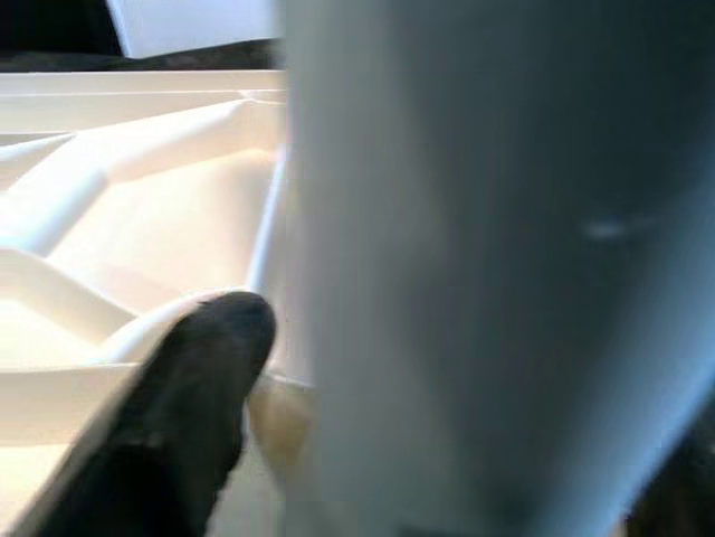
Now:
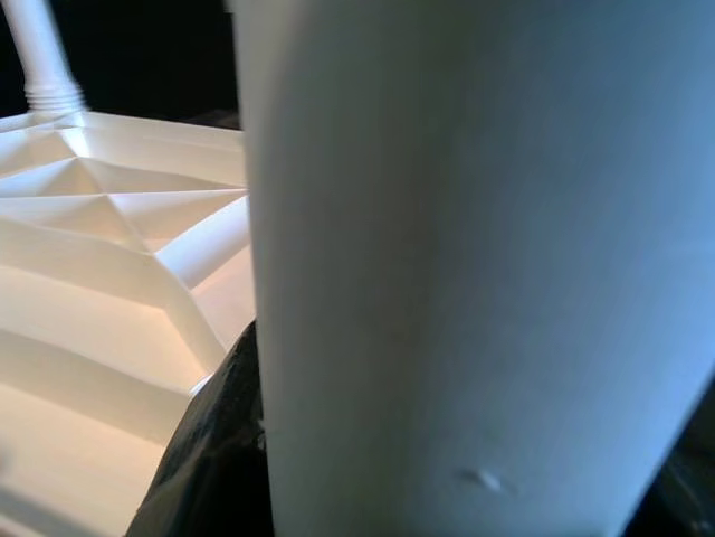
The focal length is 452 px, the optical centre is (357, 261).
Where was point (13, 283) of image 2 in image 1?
out of view
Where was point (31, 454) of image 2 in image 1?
out of view
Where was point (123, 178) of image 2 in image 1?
out of view
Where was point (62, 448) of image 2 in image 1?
out of view
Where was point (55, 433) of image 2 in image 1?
out of view
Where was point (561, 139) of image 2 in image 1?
out of view
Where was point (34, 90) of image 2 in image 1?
out of view
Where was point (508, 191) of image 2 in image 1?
out of view
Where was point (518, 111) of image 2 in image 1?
out of view
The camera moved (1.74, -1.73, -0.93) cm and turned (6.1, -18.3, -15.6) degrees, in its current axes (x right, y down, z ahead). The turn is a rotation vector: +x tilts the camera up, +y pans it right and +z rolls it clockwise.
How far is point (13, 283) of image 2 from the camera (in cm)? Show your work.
Match in image 1: out of view, so can't triangulate
Depth by eye ≈ 23.1 cm
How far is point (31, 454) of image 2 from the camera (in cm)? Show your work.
Match in image 1: out of view, so can't triangulate
Depth by eye ≈ 13.4 cm
